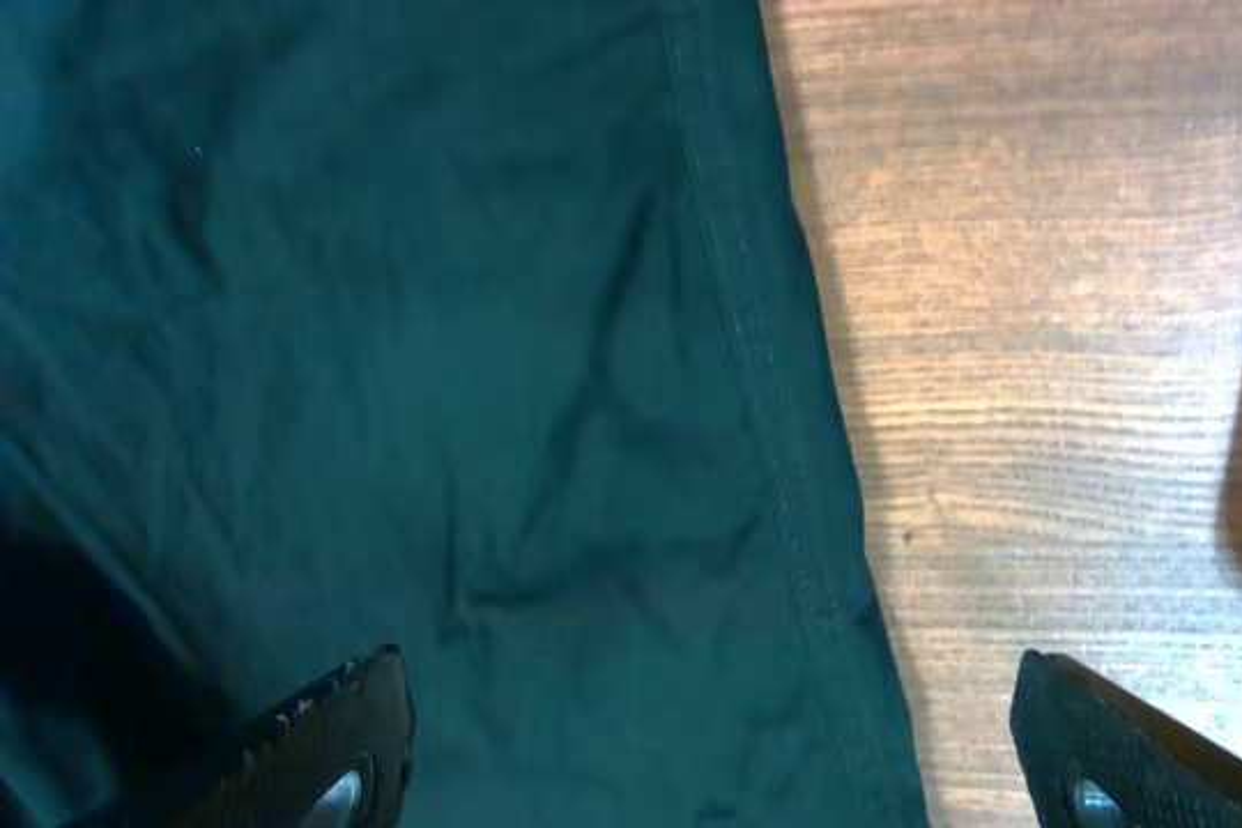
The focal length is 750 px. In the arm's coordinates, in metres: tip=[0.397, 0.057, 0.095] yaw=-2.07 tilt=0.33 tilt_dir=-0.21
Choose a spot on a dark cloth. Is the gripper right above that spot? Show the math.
Dark cloth: pixel (422, 403)
Where the gripper would land: (768, 501)
Offset right in the image ~ -0.096 m
Offset up in the image ~ 0.024 m
Image right, in the arm's axes = (cos(yaw), sin(yaw)) = (cos(-2.07), sin(-2.07)) = (-0.479, -0.878)
Image up, in the arm's axes = (-sin(yaw), cos(yaw)) = (0.878, -0.479)
Move = offset right * image right + offset up * image up = -0.096 * (-0.479, -0.878) + 0.024 * (0.878, -0.479) = (0.067, 0.073) m
Target = tip + move = (0.397, 0.057) + (0.067, 0.073) = (0.464, 0.130) m
Distance to move = sqrt(0.067**2 + 0.073**2) = 0.099 m
Lined up (within 0.02 m)? 0.099 >= 0.02, so no
